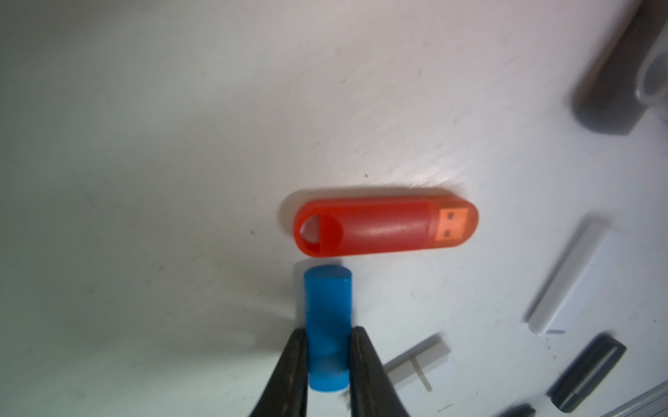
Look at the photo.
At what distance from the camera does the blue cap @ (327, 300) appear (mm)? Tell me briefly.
Measured from the camera, the blue cap @ (327, 300) is 82 mm away.
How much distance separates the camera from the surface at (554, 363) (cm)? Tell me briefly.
The surface at (554, 363) lies at roughly 13.9 cm from the camera.
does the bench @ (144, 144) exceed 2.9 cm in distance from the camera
Yes.
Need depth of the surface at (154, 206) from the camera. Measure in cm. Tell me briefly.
The distance from the camera to the surface at (154, 206) is 6.8 cm.
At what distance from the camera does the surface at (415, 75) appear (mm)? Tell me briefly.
From where the picture was taken, the surface at (415, 75) is about 66 mm away.
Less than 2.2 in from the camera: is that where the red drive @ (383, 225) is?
No.
